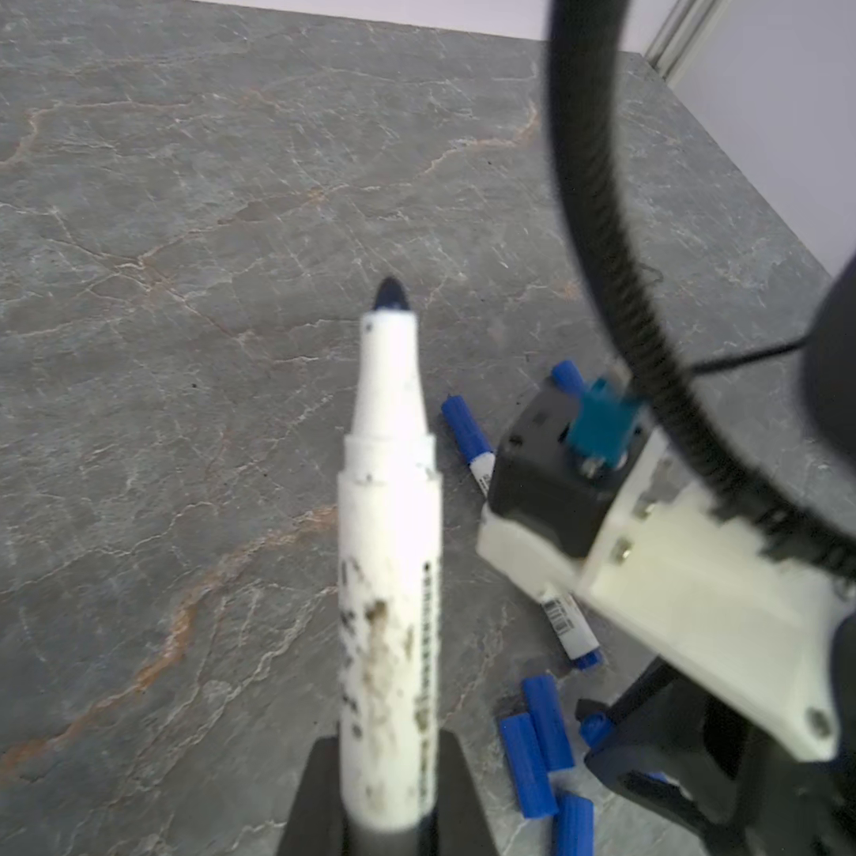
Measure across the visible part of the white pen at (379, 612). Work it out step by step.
True size ≈ 1.1 cm
Edges: (340, 612), (439, 612)
Size in pixels = 439 - 340 = 99 px
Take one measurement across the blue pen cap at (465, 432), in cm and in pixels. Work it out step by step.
True size ≈ 3.3 cm
Edges: (447, 399), (479, 456)
Size in pixels = √((479 - 447)² + (456 - 399)²) = 65 px
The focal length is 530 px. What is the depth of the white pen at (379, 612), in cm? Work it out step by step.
Depth = focal length × true size / size in pixels = 530 × 1.1 / 99 = 5.9 cm
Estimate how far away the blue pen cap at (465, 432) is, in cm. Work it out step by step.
Depth = focal length × true size / size in pixels = 530 × 3.3 / 65 = 26.9 cm
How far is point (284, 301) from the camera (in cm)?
29.8
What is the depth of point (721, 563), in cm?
13.1
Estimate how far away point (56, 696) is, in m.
0.189
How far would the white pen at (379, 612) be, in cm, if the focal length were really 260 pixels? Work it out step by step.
Depth = focal length × true size / size in pixels = 260 × 1.1 / 99 = 2.9 cm
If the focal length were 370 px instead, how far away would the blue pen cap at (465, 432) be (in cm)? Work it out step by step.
Depth = focal length × true size / size in pixels = 370 × 3.3 / 65 = 18.8 cm
